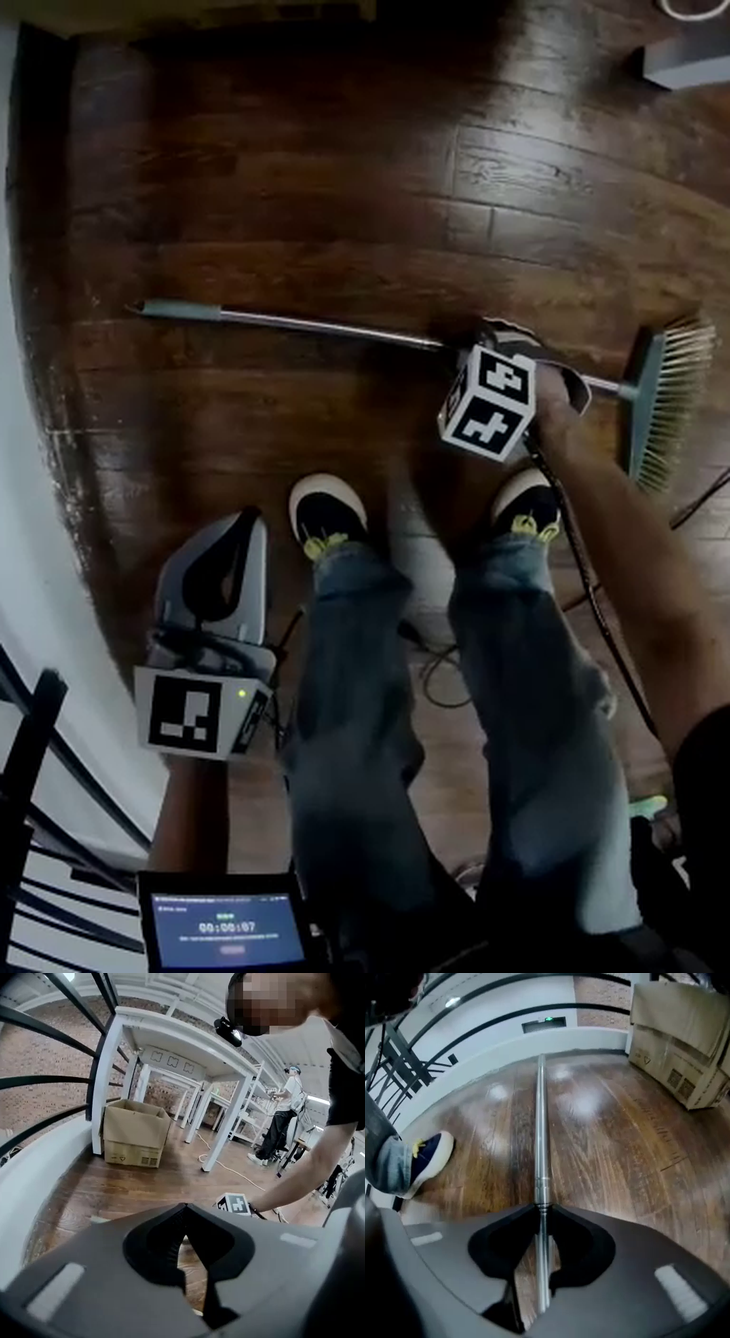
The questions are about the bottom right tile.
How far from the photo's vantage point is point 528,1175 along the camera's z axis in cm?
15.4

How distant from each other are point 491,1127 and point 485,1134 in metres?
0.020

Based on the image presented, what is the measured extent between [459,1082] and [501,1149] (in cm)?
61.8

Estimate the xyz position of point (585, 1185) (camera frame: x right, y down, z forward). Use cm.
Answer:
(5.0, 4.0, 13.4)

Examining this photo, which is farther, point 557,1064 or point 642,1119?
point 557,1064

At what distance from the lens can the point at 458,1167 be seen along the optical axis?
0.185 metres

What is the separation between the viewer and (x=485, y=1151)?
188mm

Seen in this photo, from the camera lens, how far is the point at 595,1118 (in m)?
0.178

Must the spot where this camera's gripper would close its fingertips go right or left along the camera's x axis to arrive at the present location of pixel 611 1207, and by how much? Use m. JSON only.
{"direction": "right", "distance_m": 0.089}

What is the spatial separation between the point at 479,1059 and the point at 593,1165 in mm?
676

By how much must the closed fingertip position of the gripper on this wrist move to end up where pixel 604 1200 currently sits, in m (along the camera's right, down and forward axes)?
(0.082, 0.009, 0.013)

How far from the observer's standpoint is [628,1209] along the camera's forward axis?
0.111 metres

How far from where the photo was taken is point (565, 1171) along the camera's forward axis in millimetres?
147

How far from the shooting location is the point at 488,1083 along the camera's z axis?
0.343 meters

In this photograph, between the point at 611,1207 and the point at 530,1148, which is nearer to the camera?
the point at 611,1207

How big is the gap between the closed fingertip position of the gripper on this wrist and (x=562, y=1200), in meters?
0.038

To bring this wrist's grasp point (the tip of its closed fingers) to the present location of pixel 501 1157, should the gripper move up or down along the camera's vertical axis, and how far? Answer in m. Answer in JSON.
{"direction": "up", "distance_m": 0.043}

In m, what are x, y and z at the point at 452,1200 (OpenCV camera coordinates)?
(-0.178, 0.088, 0.154)

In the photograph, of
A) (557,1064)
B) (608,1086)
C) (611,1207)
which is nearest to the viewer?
(611,1207)

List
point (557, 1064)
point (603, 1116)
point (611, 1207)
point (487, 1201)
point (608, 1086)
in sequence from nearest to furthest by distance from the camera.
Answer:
point (611, 1207) < point (487, 1201) < point (603, 1116) < point (608, 1086) < point (557, 1064)

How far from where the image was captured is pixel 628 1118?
167 mm

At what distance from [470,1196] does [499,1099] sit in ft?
0.818

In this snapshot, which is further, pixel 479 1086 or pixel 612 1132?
pixel 479 1086

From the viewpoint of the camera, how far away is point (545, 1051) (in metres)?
0.390

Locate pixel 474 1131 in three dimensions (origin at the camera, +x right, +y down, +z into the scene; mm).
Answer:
(-173, -56, 221)

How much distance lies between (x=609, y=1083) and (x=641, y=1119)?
0.429 feet

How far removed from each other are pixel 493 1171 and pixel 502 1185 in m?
0.031
